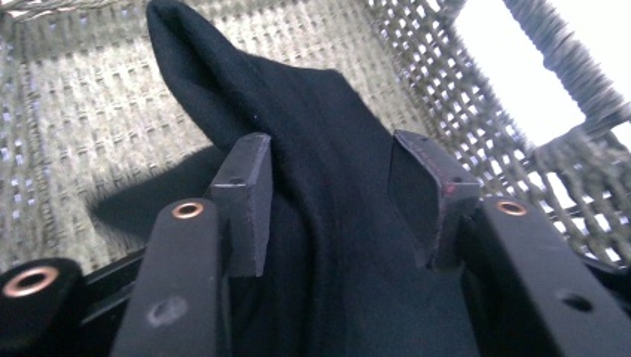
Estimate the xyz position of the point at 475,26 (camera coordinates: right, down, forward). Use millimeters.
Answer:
(85, -80, 169)

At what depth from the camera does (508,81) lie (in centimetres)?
16.2

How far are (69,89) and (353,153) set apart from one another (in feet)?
0.653

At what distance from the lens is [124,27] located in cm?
23.7

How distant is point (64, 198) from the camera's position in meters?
0.195

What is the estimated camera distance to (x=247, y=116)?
14.1 centimetres

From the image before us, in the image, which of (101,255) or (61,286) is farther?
(101,255)

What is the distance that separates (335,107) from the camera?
8.72 inches

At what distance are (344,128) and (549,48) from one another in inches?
4.61

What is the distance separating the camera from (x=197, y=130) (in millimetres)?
216

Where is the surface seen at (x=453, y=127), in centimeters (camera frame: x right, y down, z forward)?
(8.8, -3.2, 20.4)

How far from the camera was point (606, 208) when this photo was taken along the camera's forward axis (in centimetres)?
12.9

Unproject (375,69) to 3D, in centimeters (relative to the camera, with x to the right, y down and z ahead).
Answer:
(4.6, -8.2, 24.1)

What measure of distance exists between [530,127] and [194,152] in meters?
0.192

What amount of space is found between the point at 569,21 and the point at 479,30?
2.12 inches

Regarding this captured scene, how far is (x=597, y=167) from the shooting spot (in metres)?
0.127

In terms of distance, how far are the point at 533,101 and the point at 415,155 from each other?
0.102m

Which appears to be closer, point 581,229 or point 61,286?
point 61,286

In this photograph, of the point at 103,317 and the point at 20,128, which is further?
the point at 20,128

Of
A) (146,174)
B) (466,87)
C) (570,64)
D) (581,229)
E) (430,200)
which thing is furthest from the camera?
(146,174)

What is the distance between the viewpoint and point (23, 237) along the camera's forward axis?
0.171 meters

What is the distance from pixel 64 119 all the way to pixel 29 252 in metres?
0.089

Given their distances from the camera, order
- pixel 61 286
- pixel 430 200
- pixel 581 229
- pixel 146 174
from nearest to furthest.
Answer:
pixel 61 286
pixel 430 200
pixel 581 229
pixel 146 174
